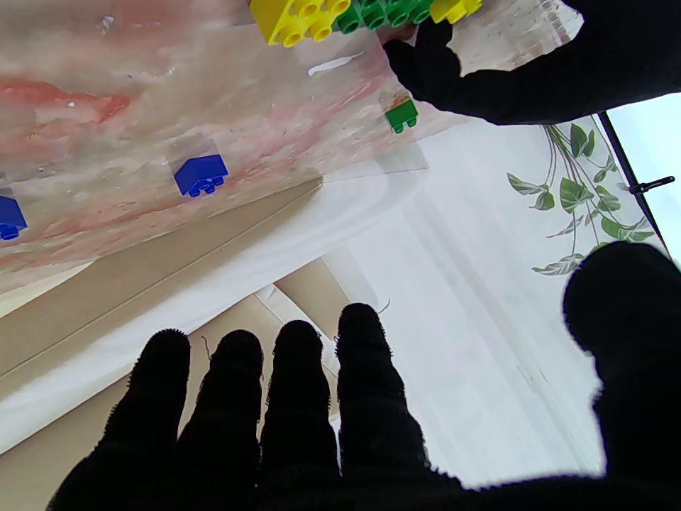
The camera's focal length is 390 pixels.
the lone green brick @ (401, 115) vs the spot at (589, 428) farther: spot at (589, 428)
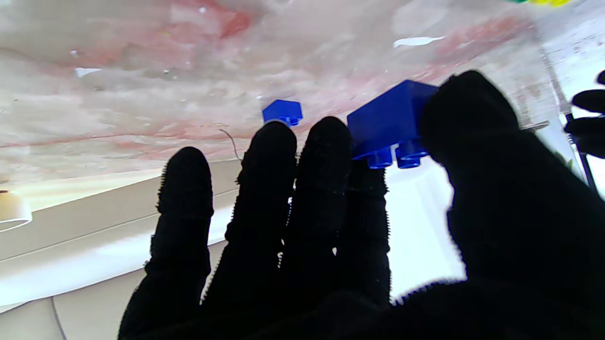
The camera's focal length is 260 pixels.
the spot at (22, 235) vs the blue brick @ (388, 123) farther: spot at (22, 235)
